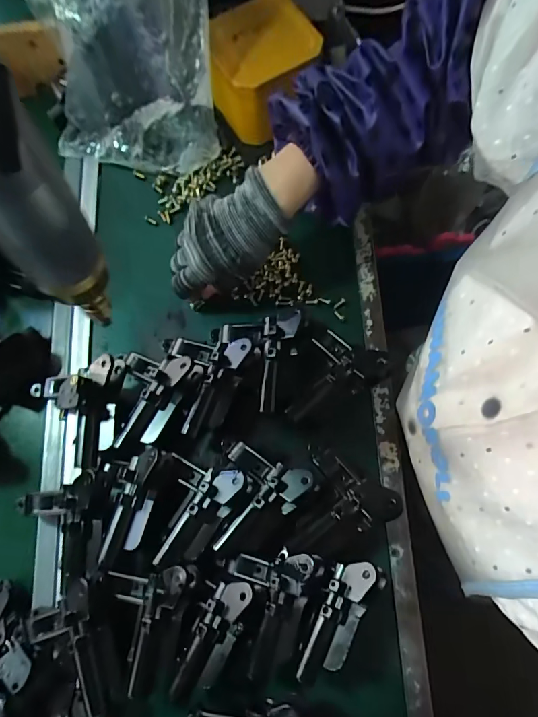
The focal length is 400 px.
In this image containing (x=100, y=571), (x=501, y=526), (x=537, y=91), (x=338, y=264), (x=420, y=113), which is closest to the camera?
(x=501, y=526)

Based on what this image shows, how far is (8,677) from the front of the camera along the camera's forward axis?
0.864 feet

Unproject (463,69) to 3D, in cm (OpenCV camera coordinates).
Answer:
(13.3, -18.7, 31.6)

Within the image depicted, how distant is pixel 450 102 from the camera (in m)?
0.320

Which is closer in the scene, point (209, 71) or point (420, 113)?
point (420, 113)

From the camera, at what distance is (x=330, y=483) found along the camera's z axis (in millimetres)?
315

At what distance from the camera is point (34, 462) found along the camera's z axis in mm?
366

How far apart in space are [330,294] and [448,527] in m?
0.242

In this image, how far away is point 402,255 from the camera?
69.5cm

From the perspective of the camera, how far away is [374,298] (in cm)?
41.4

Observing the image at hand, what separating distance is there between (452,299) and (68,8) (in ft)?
1.328

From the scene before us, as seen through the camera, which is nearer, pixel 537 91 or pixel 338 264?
pixel 537 91

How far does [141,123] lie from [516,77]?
13.53 inches

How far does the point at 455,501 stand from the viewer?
257mm

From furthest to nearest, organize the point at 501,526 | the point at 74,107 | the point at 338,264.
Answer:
the point at 74,107 → the point at 338,264 → the point at 501,526

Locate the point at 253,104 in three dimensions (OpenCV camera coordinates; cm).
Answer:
(-1.4, -23.7, 45.2)

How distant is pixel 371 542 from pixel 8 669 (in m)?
0.296

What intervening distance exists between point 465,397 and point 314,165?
21.6 centimetres

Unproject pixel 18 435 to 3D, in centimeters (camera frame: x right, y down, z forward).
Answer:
(-24.1, 8.1, 38.0)

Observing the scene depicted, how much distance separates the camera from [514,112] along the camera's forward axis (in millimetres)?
273

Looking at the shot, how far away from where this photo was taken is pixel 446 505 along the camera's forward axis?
266mm

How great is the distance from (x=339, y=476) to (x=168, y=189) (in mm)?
354
